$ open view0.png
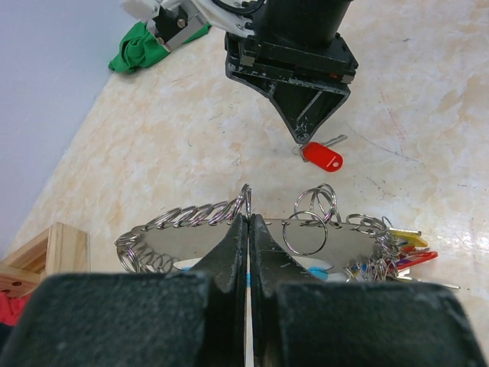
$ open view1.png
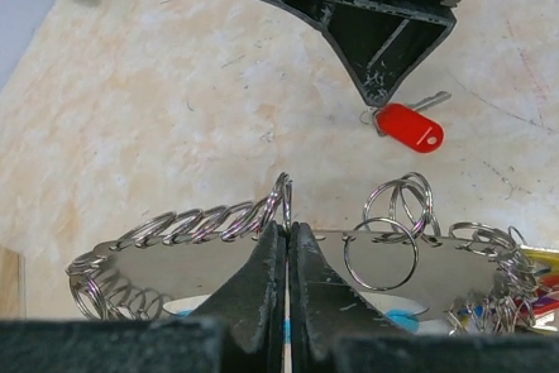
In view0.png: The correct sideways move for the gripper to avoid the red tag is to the left.
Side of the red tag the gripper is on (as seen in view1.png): left
